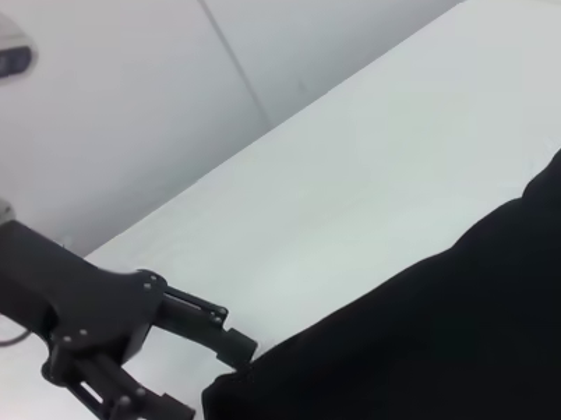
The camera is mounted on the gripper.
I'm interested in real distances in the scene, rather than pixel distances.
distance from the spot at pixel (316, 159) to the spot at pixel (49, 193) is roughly 24.8cm
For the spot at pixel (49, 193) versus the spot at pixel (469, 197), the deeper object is the spot at pixel (49, 193).
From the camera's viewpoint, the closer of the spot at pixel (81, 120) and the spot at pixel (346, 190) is the spot at pixel (346, 190).
